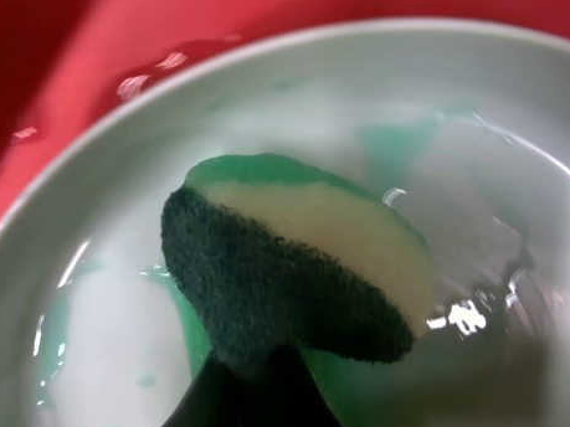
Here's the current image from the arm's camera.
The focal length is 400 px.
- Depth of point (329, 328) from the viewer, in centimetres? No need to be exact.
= 9
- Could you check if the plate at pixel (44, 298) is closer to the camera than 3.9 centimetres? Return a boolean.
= false
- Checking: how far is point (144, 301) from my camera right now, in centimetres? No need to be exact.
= 9
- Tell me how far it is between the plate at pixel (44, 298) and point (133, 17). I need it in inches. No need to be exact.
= 3
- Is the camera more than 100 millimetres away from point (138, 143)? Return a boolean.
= false
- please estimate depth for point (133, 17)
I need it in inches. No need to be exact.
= 3
